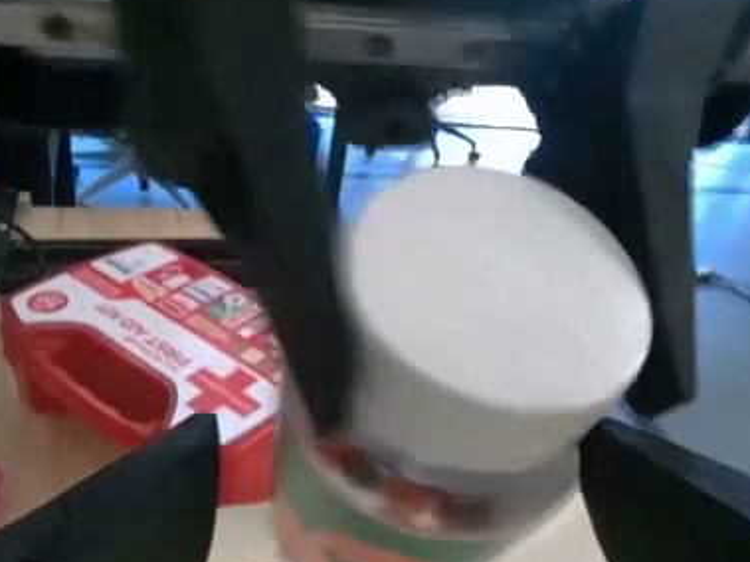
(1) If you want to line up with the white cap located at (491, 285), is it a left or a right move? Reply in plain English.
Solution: In the photo, the white cap located at (491, 285) is found to the right of the gripper.
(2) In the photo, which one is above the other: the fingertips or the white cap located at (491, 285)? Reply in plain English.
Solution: The white cap located at (491, 285) appears above the fingertips in the photo.
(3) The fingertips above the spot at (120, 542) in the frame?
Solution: Yes.
